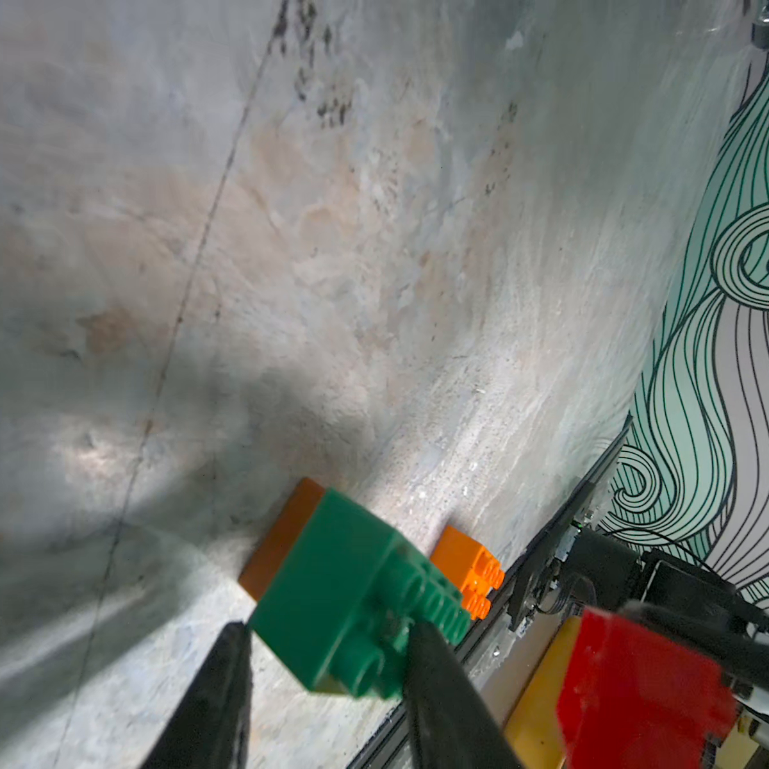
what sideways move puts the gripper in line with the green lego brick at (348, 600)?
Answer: My estimate is 0.2 inches right.
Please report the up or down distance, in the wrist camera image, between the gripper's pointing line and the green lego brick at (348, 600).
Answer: Target offset 0.5 inches up.
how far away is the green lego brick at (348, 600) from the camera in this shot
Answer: Close to 3.5 inches.
